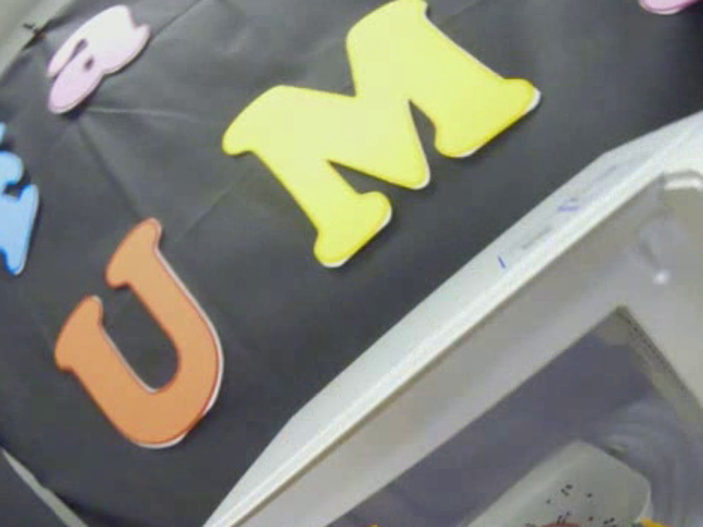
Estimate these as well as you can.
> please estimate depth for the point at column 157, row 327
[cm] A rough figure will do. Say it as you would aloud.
Sixty-seven centimetres
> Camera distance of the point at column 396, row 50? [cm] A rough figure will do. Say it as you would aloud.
Sixty centimetres
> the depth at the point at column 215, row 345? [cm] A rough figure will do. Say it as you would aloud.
Sixty-four centimetres
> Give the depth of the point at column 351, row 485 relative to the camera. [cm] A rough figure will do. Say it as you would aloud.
Nineteen centimetres
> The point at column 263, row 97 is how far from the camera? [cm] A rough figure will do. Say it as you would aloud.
Sixty-six centimetres
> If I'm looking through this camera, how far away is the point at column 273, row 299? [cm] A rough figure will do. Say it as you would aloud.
Sixty-three centimetres
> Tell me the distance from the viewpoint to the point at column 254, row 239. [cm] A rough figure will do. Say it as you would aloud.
Sixty-four centimetres
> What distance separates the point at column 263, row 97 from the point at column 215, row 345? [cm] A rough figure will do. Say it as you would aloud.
Forty centimetres
